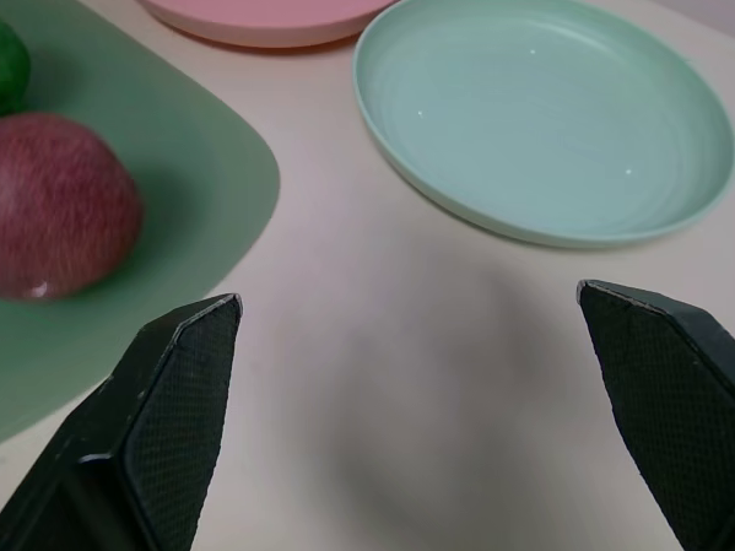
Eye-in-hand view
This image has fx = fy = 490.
From the viewpoint of this photo, pixel x=190, y=131 is 24 cm away.
Of the pair pixel x=659, y=147 and pixel x=77, y=374, the one farther out is pixel x=659, y=147.
The distance between the camera and pixel x=523, y=127 comes out to 26 cm.
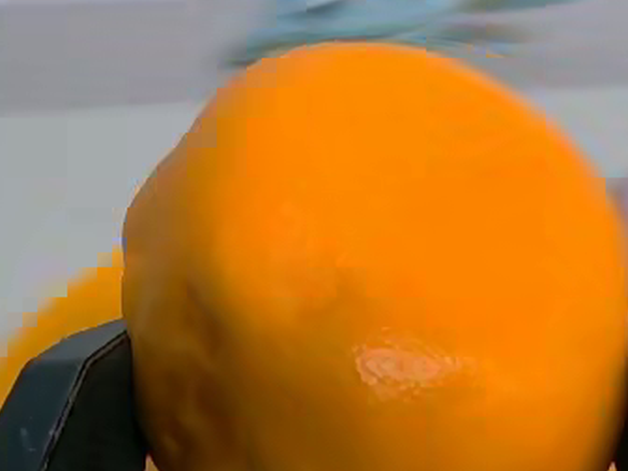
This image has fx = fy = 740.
From the viewpoint of this photo, pixel x=473, y=240 is 8 cm away.
The distance between the camera and pixel x=279, y=2 comes out to 51 cm.
